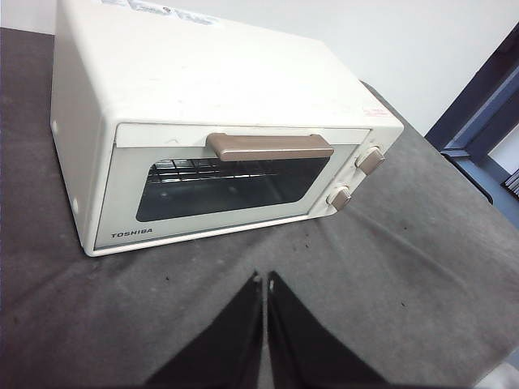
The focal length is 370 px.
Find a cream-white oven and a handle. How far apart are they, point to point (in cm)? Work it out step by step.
Cream-white oven: pixel (200, 126), depth ≈ 30.2 cm
Handle: pixel (231, 147), depth ≈ 30.7 cm
Offset across the image ≈ 3.0 cm
Depth offset = 30.7 - 30.2 = 0.5 cm
Total distance = √(offset across the image² + depth offset²) = √(3.0² + 0.5²) = 3.0 cm
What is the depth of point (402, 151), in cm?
92.1
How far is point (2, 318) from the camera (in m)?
0.32
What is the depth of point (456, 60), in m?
1.32
